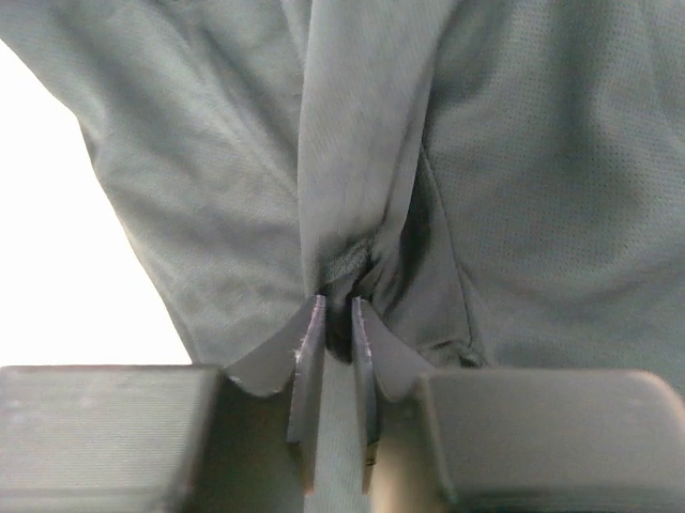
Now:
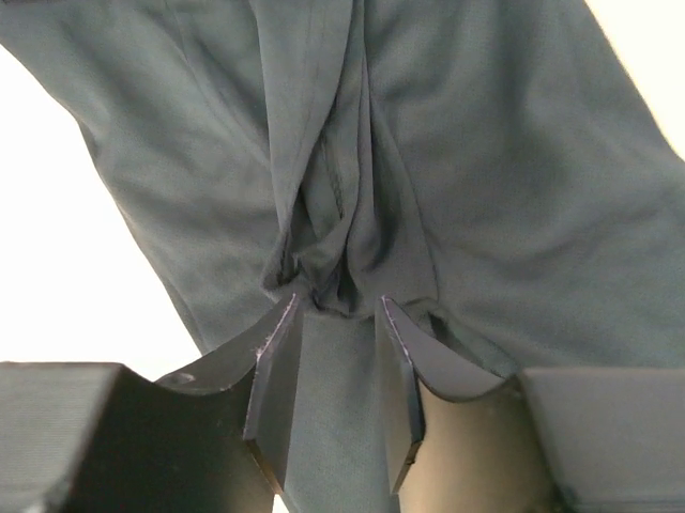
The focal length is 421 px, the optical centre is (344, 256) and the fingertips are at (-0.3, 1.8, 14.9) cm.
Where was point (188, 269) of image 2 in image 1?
[189, 288]
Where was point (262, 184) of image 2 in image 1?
[273, 195]
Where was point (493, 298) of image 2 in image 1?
[537, 343]
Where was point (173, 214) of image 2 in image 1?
[173, 226]
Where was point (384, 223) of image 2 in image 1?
[409, 250]
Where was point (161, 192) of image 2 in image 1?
[160, 202]
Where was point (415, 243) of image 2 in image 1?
[445, 273]
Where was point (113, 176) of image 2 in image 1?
[111, 182]
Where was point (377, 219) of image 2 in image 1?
[401, 244]
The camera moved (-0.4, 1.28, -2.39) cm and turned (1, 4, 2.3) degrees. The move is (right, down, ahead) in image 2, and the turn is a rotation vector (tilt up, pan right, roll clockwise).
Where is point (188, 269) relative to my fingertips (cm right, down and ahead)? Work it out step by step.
Match in image 1: (189, 288)
Lens distortion: small
Without the rotation = (189, 288) rotated by (-1, -4, -2.3) degrees = (156, 303)
Shift in y = 303 - 269 = 34 px
Pixels from centre = 303 - 256 = 47 px
Depth = (focal length · move down - pixels from centre · move ahead) / shift = (421 · 1.28 - 47 · (-2.39)) / 34 = (538.88 - (-112.33)) / 34 = 651.21 / 34 = 19.2 cm
Right of the camera = (x - centre x) · depth / focal length = (188 - 344) · 19.2 / 421 = -7.1 cm
Down from the camera = (y - centre y) · depth / focal length = (269 - 256) · 19.2 / 421 = 0.6 cm
From the fingertips = (right, down, depth) - fingertips = (-7.1, 0.6, 19.2) - (-0.3, 1.8, 14.9) = (-6.8, -1.2, 4.3) cm
Would closing now pinch that exact spot? no
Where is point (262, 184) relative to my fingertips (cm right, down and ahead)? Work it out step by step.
Match in image 1: (273, 195)
Lens distortion: small
Without the rotation = (273, 195) rotated by (-1, -4, -2.3) degrees = (240, 205)
Shift in x = 240 - 262 = -22 px
Pixels from centre = 240 - 344 = -104 px
Depth = (focal length · move right - pixels from centre · move ahead) / shift = (421 · (-0.4) - (-104) · (-2.39)) / (-22) = (-168.4 - 248.56) / (-22) = -416.96 / (-22) = 19.0 cm
Right of the camera = (x - centre x) · depth / focal length = (262 - 344) · 19.0 / 421 = -3.7 cm
Down from the camera = (y - centre y) · depth / focal length = (184 - 256) · 19.0 / 421 = -3.2 cm
From the fingertips = (right, down, depth) - fingertips = (-3.7, -3.2, 19.0) - (-0.3, 1.8, 14.9) = (-3.4, -5.0, 4.1) cm
Would closing now pinch that exact spot? no
